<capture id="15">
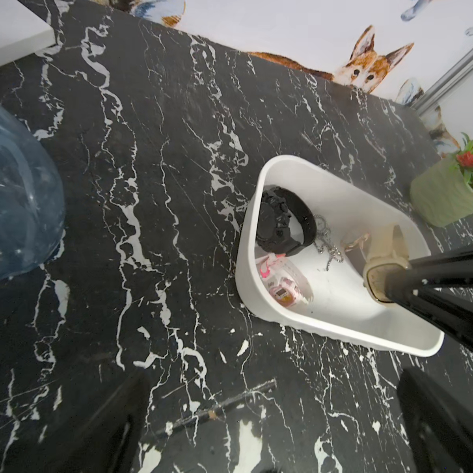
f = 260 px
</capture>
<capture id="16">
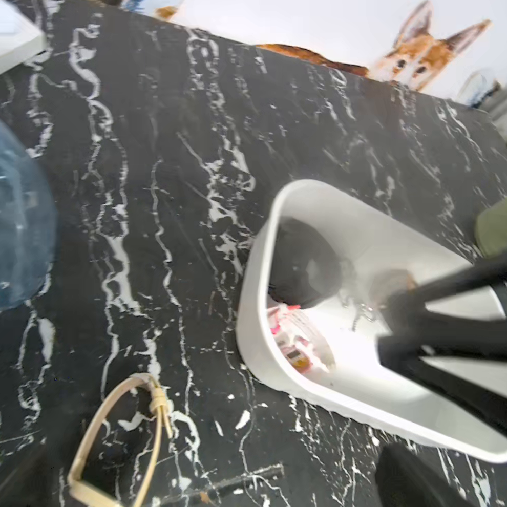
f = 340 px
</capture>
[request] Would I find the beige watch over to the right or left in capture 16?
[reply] left
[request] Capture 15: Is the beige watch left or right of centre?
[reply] right
